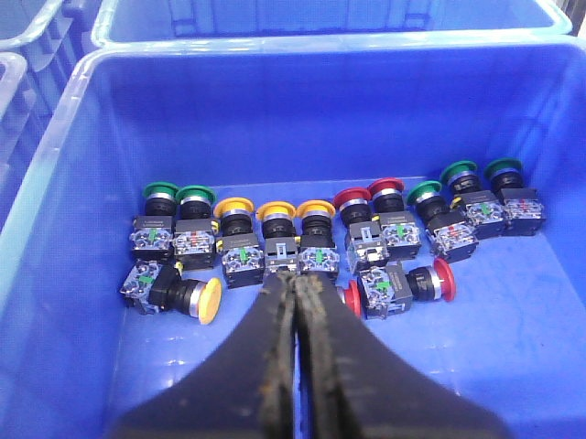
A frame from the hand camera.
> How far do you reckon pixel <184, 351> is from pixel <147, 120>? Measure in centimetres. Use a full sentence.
The real-world distance between pixel <184, 351> and pixel <147, 120> is approximately 20.2 centimetres.
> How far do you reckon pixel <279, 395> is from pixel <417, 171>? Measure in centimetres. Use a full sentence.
The real-world distance between pixel <279, 395> and pixel <417, 171> is approximately 44.3 centimetres.
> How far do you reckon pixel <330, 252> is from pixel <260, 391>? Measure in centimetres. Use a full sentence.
The real-world distance between pixel <330, 252> and pixel <260, 391> is approximately 33.9 centimetres.
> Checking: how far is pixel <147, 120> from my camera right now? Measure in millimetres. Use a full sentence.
From the viewpoint of this photo, pixel <147, 120> is 404 millimetres away.
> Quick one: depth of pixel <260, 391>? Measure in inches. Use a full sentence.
Along the camera's viewing axis, pixel <260, 391> is 2.5 inches out.
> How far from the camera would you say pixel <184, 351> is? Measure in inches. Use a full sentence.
In this image, the depth of pixel <184, 351> is roughly 14.3 inches.
